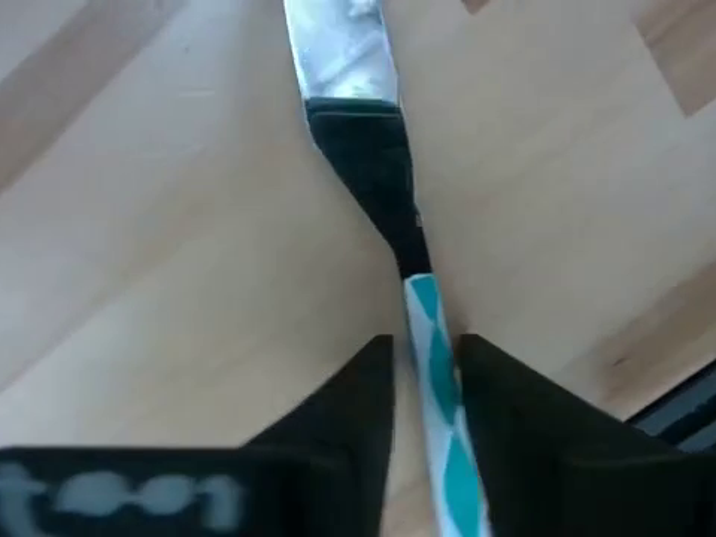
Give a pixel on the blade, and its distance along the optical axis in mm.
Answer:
(342, 44), 85 mm

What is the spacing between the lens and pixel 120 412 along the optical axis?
4.14 inches

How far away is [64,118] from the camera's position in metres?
0.092

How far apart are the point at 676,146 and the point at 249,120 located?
0.085m

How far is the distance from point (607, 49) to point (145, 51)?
0.284 feet

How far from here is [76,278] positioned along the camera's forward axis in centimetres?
9.9

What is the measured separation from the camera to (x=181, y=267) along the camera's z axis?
9.9 cm

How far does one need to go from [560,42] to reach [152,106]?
0.078 metres

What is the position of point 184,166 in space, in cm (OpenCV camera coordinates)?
(-3.3, -2.0, 9.4)

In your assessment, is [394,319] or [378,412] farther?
[394,319]

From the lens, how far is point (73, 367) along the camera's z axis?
0.336 feet

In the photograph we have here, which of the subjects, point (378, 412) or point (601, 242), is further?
point (601, 242)

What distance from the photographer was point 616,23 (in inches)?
3.49

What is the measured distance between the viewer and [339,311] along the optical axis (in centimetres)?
10.0

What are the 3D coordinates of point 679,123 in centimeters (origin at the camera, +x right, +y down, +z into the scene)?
(6.5, -2.9, 9.4)

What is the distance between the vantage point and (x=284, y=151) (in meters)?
0.091

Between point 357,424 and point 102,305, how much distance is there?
6.3 cm
